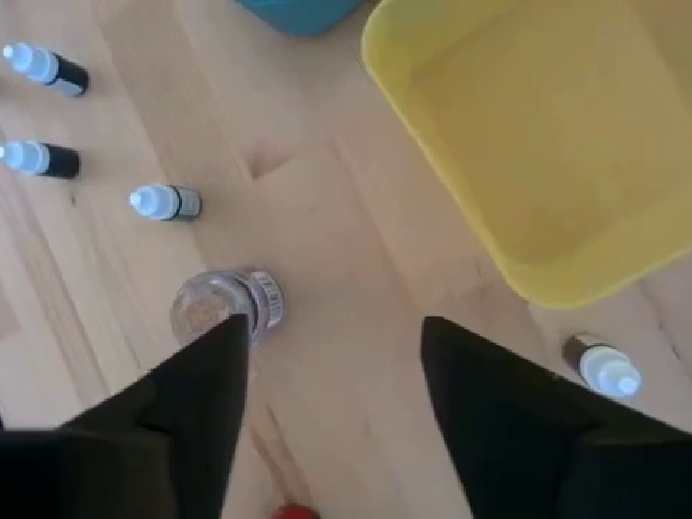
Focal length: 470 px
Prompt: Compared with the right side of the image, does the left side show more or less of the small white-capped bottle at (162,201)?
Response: More.

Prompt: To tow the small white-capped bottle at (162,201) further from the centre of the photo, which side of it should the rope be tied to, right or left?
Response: Left.

